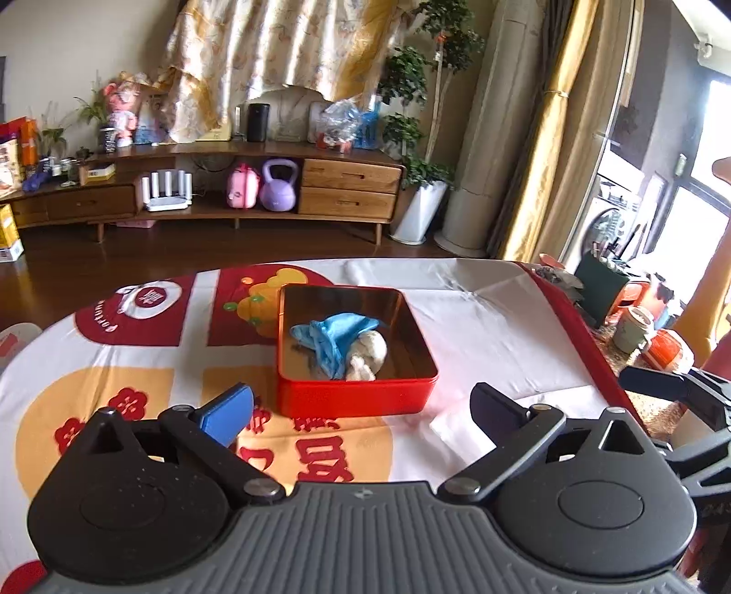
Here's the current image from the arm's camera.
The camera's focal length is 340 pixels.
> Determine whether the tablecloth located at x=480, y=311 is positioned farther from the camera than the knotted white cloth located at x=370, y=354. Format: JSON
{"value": true}
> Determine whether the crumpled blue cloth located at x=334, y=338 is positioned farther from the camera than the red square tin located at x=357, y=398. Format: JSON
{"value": true}
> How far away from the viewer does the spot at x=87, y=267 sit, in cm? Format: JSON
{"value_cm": 125}
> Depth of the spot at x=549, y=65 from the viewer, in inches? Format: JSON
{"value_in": 49}
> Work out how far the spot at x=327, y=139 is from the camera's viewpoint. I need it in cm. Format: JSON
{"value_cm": 159}
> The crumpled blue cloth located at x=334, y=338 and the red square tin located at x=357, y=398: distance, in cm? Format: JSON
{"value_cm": 10}
